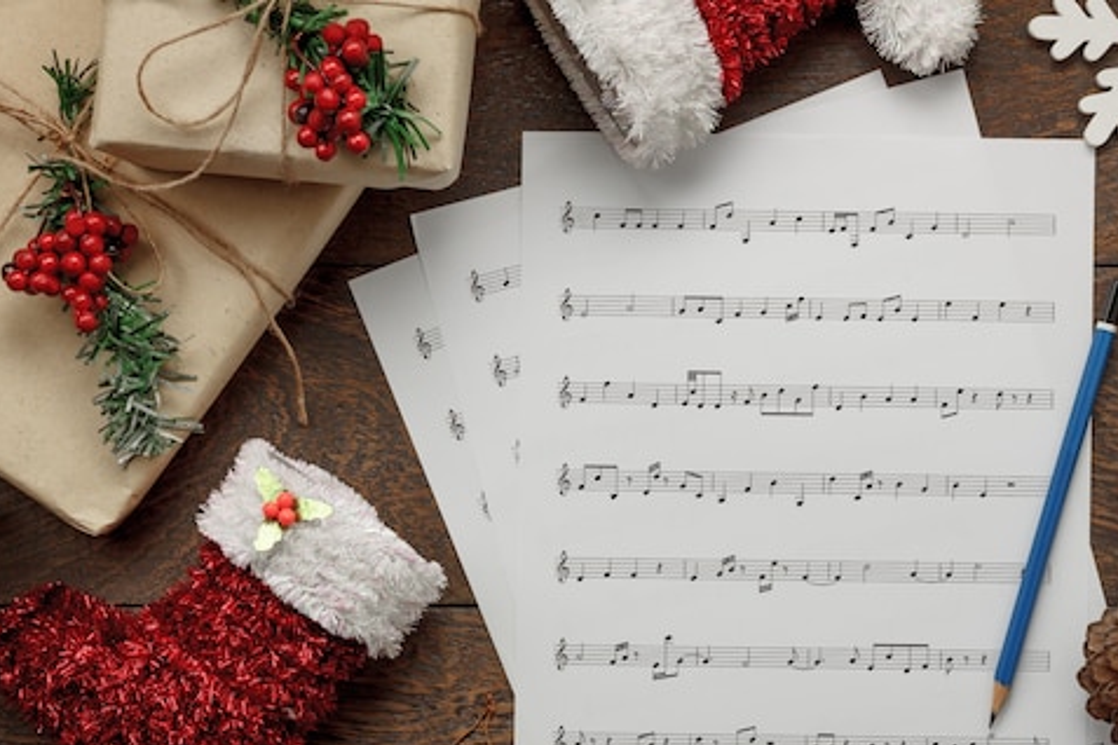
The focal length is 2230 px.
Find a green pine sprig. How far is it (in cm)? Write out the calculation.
Position in the image: (125, 305)
Endpoints: (55, 57), (153, 455)
Size in pixels = sqrt((153 - 55)**2 + (455 - 57)**2) = 410 px
Real size ~ 14.7 cm
Distance = focal length * real size / size in pixels = 2230 * 14.7 / 410 = 80.0 cm
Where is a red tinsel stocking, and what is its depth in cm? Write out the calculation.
Position in the image: (214, 650)
Endpoints: (50, 734), (406, 547)
Size in pixels = sqrt((406 - 50)**2 + (734 - 547)**2) = 402 px
Real size ~ 14.4 cm
Distance = focal length * real size / size in pixels = 2230 * 14.4 / 402 = 79.9 cm
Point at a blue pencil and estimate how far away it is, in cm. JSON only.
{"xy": [1055, 500], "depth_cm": 82.2}
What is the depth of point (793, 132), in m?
0.827
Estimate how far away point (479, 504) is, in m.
0.828
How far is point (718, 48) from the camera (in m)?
0.797
